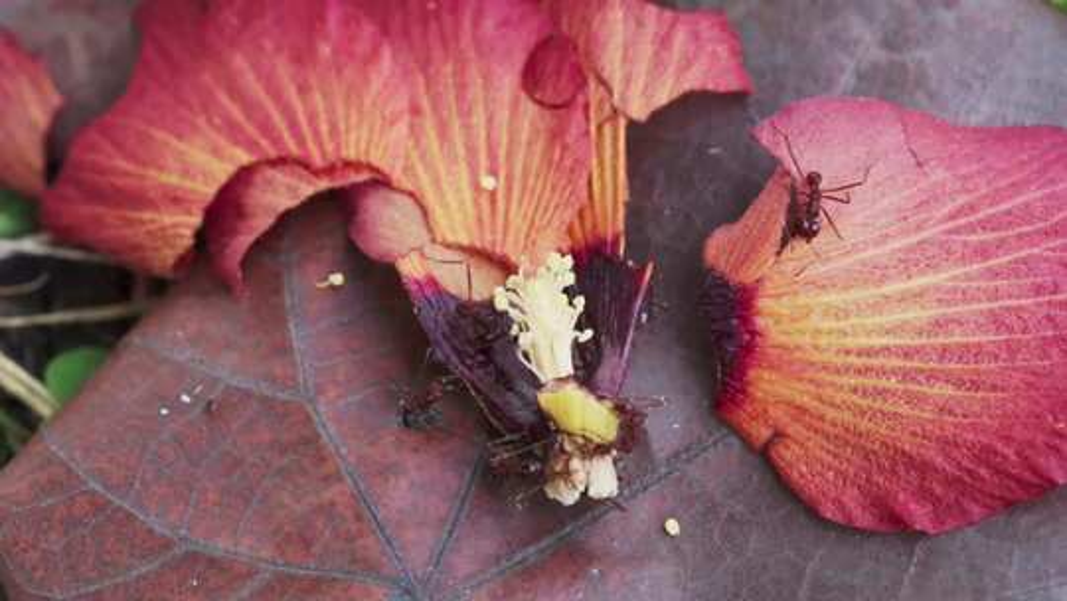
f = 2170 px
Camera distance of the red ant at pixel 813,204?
~204 mm
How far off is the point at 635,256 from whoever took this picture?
~215 mm
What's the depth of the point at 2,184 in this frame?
~236 mm
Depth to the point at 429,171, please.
~214 mm
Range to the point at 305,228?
~219 mm
